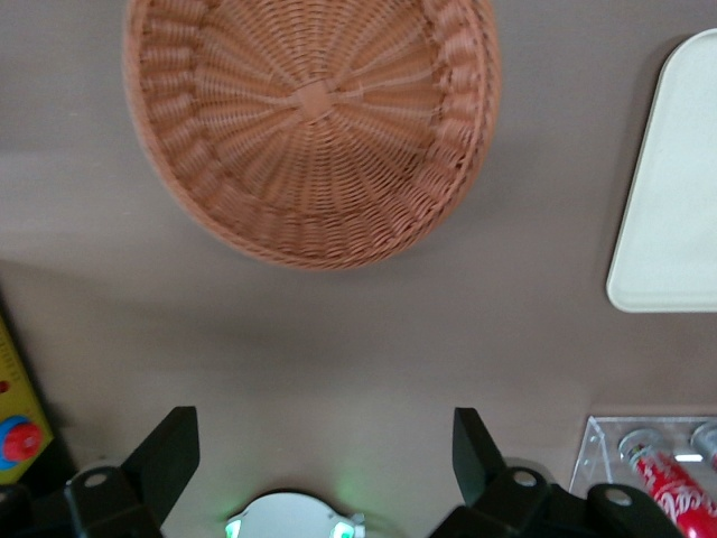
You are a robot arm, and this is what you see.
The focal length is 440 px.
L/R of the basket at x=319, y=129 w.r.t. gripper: Left.
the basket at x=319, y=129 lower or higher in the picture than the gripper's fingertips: Higher.
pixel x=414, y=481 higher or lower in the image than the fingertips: Lower.
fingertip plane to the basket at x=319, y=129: 25.8 cm.
